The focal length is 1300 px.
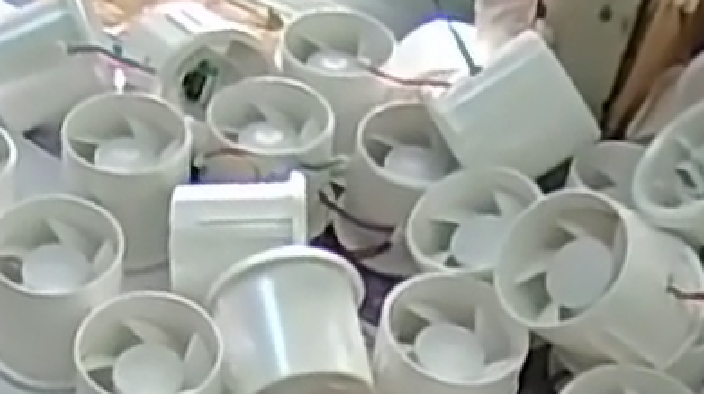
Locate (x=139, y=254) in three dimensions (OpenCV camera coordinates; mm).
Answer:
(-83, 22, 502)

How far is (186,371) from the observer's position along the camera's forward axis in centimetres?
44.6

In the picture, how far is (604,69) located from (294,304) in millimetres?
169

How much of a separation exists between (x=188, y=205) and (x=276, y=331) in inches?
2.52

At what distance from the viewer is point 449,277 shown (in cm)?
47.8

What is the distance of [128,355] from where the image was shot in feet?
1.47

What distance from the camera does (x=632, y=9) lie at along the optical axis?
0.52 meters

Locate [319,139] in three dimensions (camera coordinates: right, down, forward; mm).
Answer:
(-13, -23, 529)

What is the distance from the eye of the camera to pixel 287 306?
46.4 centimetres

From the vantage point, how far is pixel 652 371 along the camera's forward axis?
45.3 centimetres

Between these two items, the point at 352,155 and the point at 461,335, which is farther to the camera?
the point at 352,155

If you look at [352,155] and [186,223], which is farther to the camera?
[352,155]

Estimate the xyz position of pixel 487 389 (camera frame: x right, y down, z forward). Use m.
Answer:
(0.046, 0.067, 0.454)

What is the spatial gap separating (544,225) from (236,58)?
0.18 metres

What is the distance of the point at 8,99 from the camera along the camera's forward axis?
0.55 meters

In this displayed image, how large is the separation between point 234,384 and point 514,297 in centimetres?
10.2

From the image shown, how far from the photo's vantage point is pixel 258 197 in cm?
48.6

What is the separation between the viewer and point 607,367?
0.45 m

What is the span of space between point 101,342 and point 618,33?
0.24 metres

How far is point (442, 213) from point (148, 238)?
0.11 m
